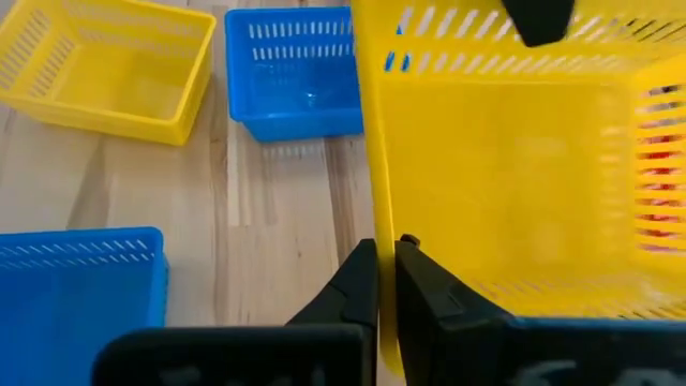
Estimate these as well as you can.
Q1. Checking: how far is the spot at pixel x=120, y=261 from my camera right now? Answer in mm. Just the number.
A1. 257

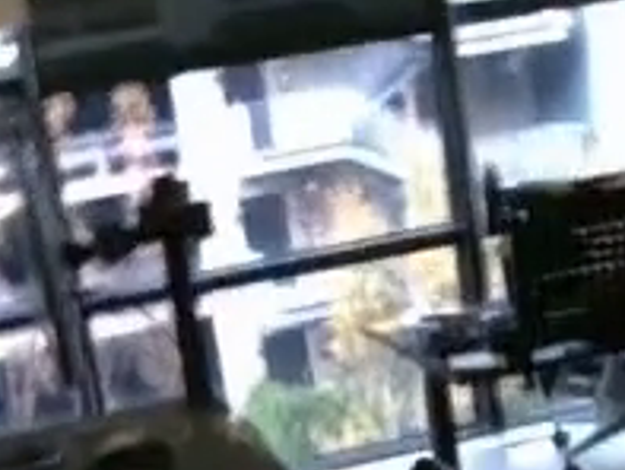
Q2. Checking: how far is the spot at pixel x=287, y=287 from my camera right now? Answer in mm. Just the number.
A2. 3554

